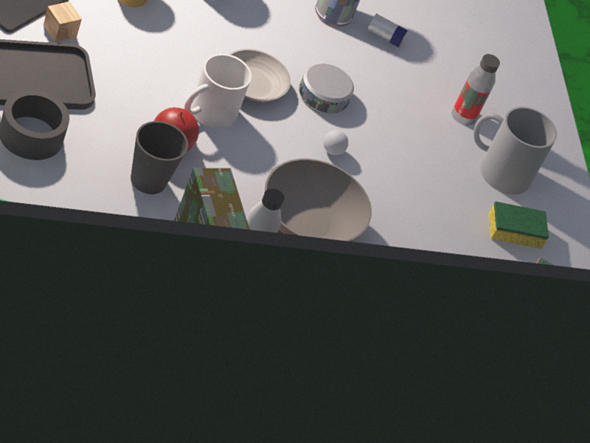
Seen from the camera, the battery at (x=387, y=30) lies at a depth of 3.30 m.
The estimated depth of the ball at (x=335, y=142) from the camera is 3.08 m.
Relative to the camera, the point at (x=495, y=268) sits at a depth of 2.35 m.
